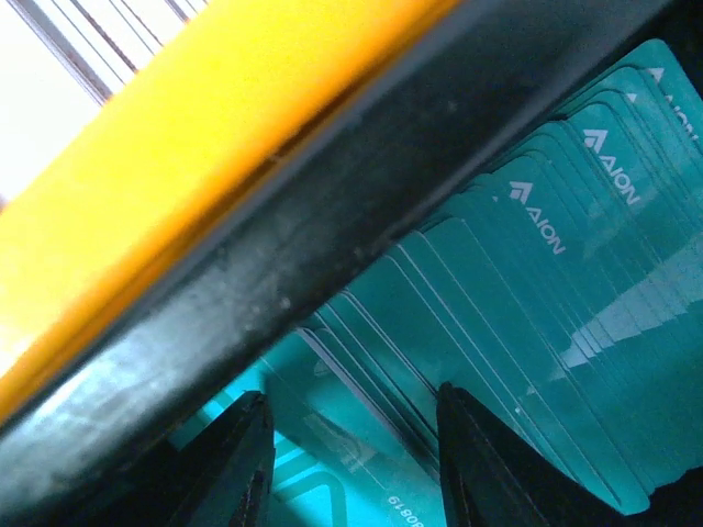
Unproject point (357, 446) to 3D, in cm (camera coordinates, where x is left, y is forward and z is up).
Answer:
(-0.1, 10.4, -4.4)

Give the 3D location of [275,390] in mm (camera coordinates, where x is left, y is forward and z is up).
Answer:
(18, 99, -29)

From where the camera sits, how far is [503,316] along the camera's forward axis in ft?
0.326

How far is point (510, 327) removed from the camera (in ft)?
0.329

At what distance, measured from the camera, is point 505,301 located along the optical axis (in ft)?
0.322

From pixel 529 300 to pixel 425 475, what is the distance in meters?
0.050

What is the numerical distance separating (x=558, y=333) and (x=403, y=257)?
42mm

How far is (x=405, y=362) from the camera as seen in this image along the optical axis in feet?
0.330

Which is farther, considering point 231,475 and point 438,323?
point 438,323

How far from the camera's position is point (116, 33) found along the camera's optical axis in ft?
0.269

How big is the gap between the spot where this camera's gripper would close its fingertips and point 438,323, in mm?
28

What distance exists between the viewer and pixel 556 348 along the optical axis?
0.102m

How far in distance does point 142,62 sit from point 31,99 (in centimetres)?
2.4

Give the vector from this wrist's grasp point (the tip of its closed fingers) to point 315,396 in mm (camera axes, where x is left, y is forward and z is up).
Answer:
(9, 5, 2)

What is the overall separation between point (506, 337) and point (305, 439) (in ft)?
0.177

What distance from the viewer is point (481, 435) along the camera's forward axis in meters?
0.071

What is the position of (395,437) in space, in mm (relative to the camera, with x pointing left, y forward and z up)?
(-10, 104, -42)

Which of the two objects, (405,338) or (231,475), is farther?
(405,338)

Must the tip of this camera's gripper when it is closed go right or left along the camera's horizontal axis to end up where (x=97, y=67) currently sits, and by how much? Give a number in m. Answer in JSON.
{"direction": "left", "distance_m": 0.050}

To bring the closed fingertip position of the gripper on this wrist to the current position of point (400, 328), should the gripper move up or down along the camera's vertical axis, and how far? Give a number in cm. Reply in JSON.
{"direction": "up", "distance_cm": 1.8}

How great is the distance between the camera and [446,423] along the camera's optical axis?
91 mm

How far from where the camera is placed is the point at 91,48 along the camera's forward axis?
8.2 centimetres

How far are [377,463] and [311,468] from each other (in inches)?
0.64

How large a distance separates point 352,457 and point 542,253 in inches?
2.59
